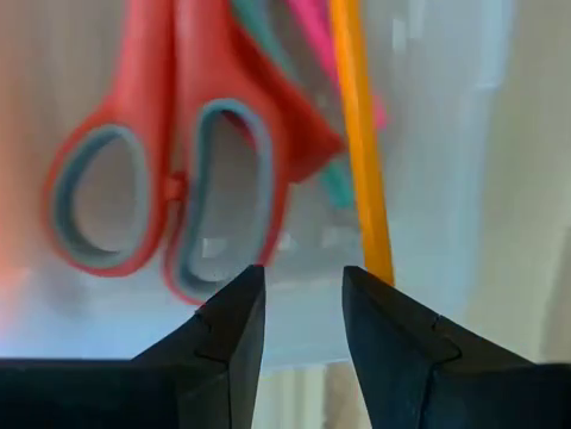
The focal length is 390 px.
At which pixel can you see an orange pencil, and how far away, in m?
(358,131), 0.108 m

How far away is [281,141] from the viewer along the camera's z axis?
10.8 cm

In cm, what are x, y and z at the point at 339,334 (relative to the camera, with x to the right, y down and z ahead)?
(2.1, 4.7, 15.2)

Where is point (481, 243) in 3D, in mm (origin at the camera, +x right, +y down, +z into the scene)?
(75, 11, 150)

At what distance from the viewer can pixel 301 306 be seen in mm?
146

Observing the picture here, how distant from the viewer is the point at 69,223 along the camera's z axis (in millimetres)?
120

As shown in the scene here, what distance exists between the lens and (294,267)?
5.56 inches

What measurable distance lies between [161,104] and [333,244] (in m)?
0.075

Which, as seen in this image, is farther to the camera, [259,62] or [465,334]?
[259,62]

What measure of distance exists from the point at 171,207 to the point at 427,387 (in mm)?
84

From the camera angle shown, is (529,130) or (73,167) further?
(529,130)

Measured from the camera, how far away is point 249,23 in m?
0.112

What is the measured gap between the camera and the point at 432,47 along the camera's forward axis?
126 mm

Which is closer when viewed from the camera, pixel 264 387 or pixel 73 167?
pixel 73 167

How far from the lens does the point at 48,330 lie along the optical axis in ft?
0.442

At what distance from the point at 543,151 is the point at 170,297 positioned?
0.145 metres

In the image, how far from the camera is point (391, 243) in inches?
5.72

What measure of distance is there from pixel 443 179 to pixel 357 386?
92 mm
